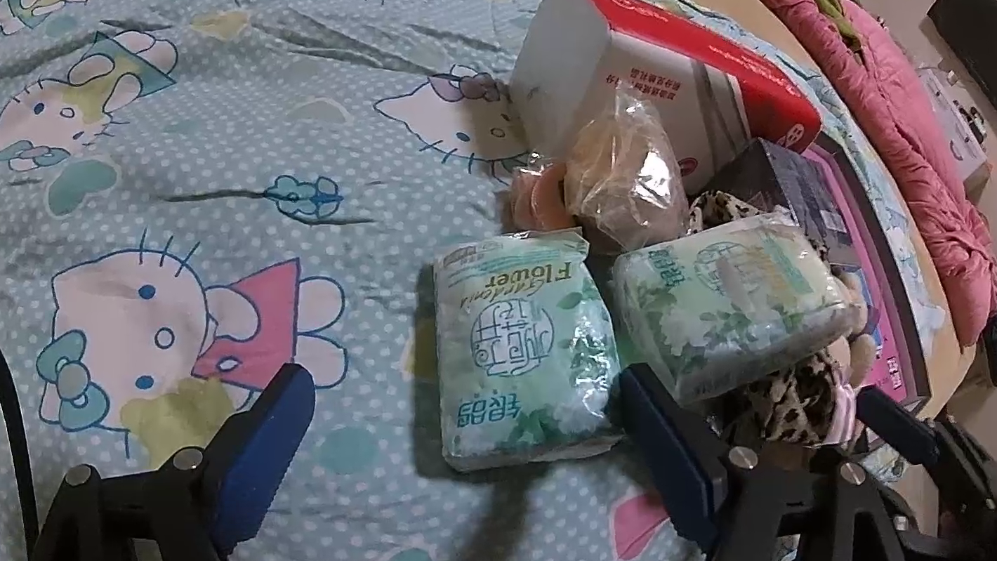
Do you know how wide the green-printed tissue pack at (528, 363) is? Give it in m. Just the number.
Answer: 0.055
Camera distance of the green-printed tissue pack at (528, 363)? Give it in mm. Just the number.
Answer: 119
